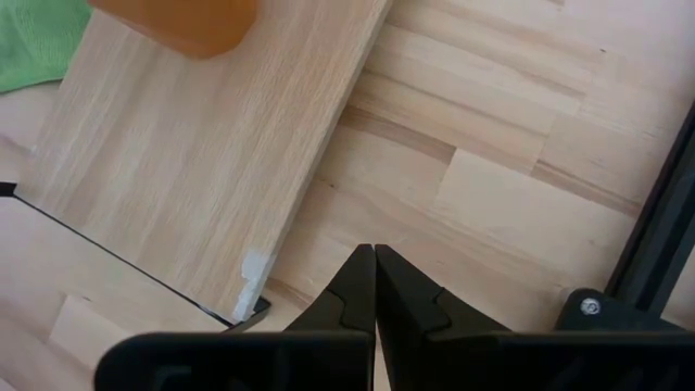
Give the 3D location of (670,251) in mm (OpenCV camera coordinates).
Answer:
(183, 29, 196)

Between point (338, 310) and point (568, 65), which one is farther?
point (568, 65)

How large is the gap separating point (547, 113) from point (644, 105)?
5.6 cm

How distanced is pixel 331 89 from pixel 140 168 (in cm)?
13.5

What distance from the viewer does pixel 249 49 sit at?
21.9 centimetres

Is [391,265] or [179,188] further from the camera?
[179,188]

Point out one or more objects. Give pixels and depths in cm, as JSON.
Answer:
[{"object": "orange mug", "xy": [178, 22], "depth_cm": 18.0}]

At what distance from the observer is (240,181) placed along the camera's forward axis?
21.4 centimetres

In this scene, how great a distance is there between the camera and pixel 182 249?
21.8cm

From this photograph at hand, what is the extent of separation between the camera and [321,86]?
20.8cm

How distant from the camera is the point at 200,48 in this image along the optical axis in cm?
20.8

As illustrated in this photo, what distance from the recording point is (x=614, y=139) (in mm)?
220

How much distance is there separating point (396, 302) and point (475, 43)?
22.2cm

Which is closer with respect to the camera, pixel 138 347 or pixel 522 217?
pixel 138 347

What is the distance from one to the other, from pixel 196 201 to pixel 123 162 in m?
0.06

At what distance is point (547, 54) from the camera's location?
0.23 meters

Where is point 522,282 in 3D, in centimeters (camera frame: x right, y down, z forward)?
(11.4, 5.4, 22.4)

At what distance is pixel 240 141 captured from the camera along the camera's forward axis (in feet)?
0.71
